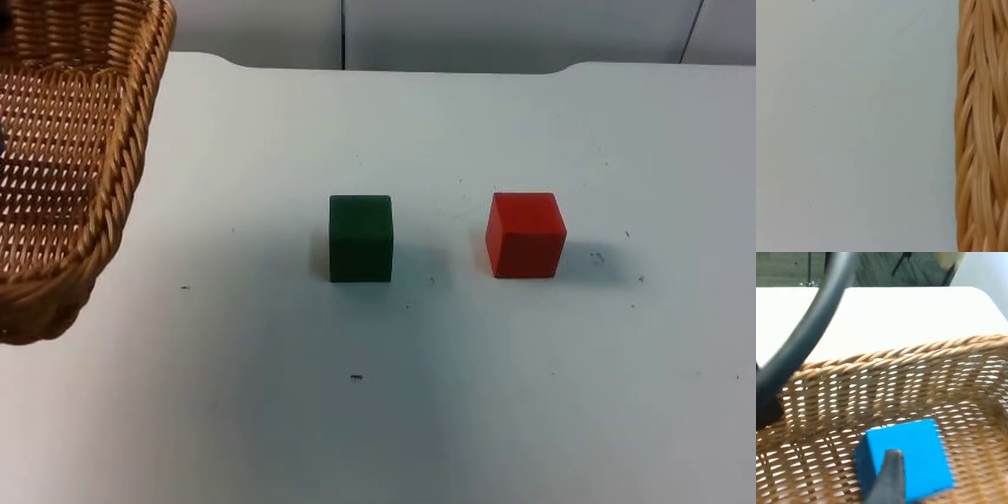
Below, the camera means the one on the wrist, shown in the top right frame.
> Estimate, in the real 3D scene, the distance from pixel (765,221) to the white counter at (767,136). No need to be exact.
Looks like 5 cm.
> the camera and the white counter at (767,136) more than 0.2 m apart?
Yes.
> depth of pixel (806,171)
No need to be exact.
It's 30 cm away.
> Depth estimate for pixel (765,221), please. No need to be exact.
That's 28 cm.
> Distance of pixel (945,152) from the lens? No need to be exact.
I'd say 35 cm.
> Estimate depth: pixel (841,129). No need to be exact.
The camera is 31 cm from pixel (841,129).
